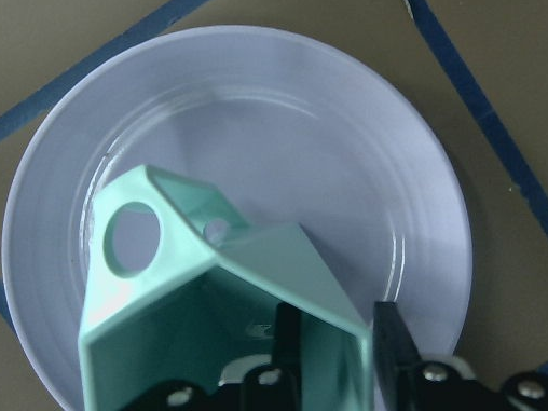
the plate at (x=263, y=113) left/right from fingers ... 3 centimeters left
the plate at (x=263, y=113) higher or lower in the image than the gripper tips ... higher
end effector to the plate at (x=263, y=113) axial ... 7 centimeters
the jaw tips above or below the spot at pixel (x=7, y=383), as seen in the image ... above
